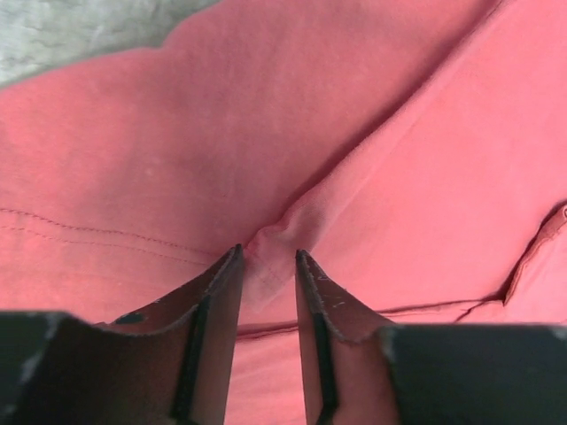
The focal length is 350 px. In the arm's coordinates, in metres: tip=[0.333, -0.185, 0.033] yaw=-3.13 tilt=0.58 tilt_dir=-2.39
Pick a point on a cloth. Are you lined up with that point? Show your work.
Cloth: pixel (384, 136)
Going straight down, the gripper lands at: (255, 238)
Error right in the image ≈ 0.067 m
Error up in the image ≈ 0.041 m
Image right, in the arm's axes = (cos(yaw), sin(yaw)) = (cos(-3.13), sin(-3.13)) = (-1.000, -0.012)
Image up, in the arm's axes = (-sin(yaw), cos(yaw)) = (0.012, -1.000)
Move = error right × image right + error up × image up = 0.067 × (-1.000, -0.012) + 0.041 × (0.012, -1.000) = (-0.067, -0.042) m
Target = tip + move = (0.333, -0.185) + (-0.067, -0.042) = (0.266, -0.227) m
Length of the move = √((-0.067)² + (-0.042)²) = 0.079 m
Lined up (within 0.02 m)? 0.079 ≥ 0.02, so no
